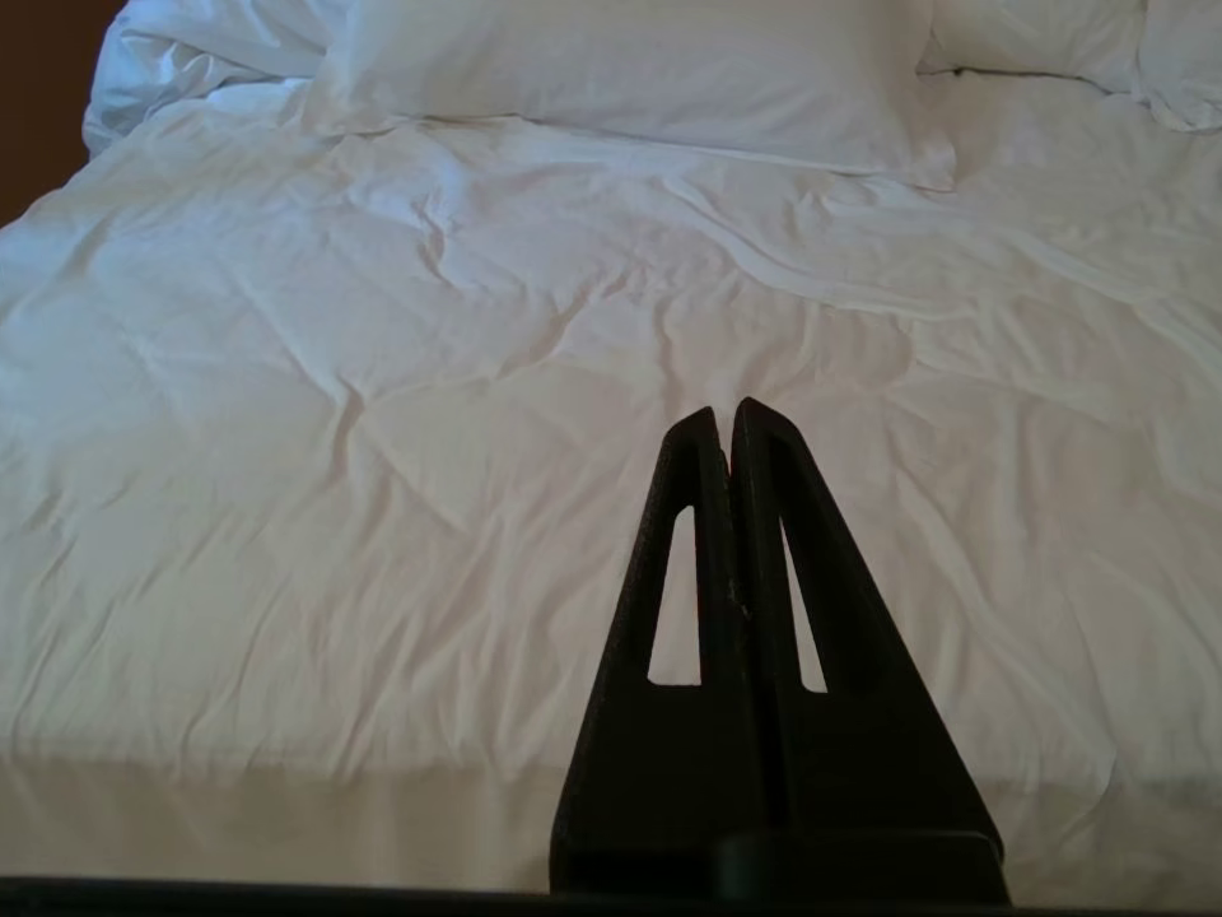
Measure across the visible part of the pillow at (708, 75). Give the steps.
Actual size ~ 75.2 cm
Edges: (333, 42), (920, 94)
Size in pixels = sqrt((920 - 333)**2 + (94 - 42)**2) = 589 px
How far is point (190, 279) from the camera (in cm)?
78.7
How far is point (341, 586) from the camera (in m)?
0.51
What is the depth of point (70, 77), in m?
1.75
